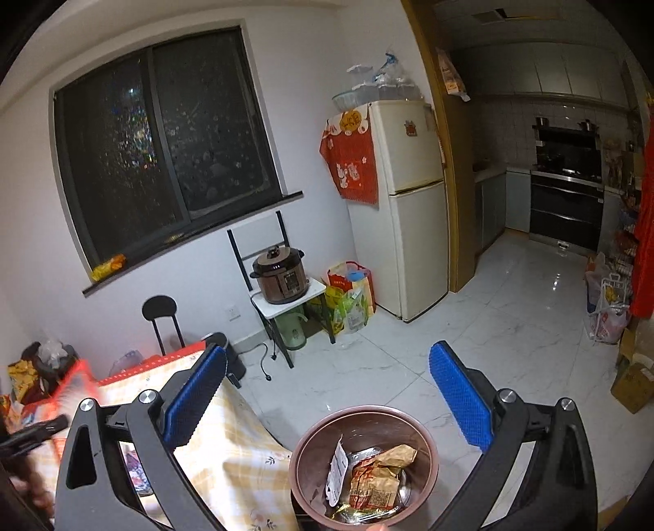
Is the separation between the bin at pixel column 364, row 466 and the camera under 0.2 metres? Answer yes or no. No.
Find the distance between pixel column 294, row 436 and the camera. About 1.04 metres.
